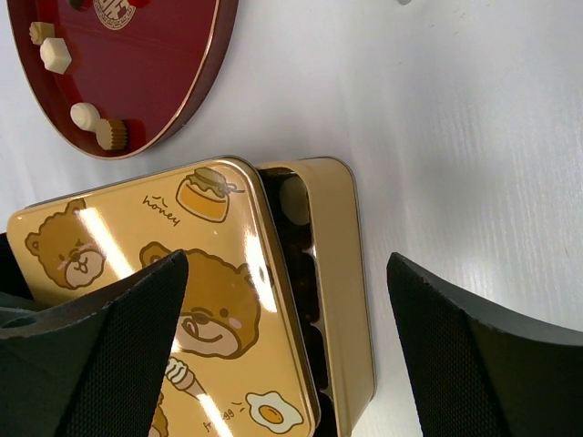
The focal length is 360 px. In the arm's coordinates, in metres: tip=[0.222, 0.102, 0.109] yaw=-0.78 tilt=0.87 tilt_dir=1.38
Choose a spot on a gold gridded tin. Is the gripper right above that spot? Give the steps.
Gold gridded tin: at (240, 380)
Where the gripper would land: (371, 224)
Offset right in the image ≈ -0.046 m
Offset up in the image ≈ -0.085 m
Image right, in the arm's axes = (cos(yaw), sin(yaw)) = (cos(-0.78), sin(-0.78)) = (0.711, -0.703)
Image up, in the arm's axes = (-sin(yaw), cos(yaw)) = (0.703, 0.711)
Move = offset right × image right + offset up × image up = -0.046 × (0.711, -0.703) + (-0.085) × (0.703, 0.711) = (-0.092, -0.028) m
New position = tip + move = (0.222, 0.102) + (-0.092, -0.028) = (0.130, 0.074) m
Distance to move = √((-0.092)² + (-0.028)²) = 0.096 m
Lined up (within 0.02 m)? 0.096 ≥ 0.02, so no
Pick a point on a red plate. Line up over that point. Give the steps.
Red plate: at (147, 72)
Where the gripper would land: (371, 224)
Offset right in the image ≈ -0.205 m
Offset up in the image ≈ 0.112 m
Image right, in the arm's axes = (cos(yaw), sin(yaw)) = (cos(-0.78), sin(-0.78)) = (0.711, -0.703)
Image up, in the arm's axes = (-sin(yaw), cos(yaw)) = (0.703, 0.711)
Move = offset right × image right + offset up × image up = -0.205 × (0.711, -0.703) + 0.112 × (0.703, 0.711) = (-0.067, 0.224) m
New position = tip + move = (0.222, 0.102) + (-0.067, 0.224) = (0.155, 0.326) m
Distance to move = √((-0.067)² + 0.224²) = 0.234 m
Lined up already (within 0.02 m)? 0.234 ≥ 0.02, so no
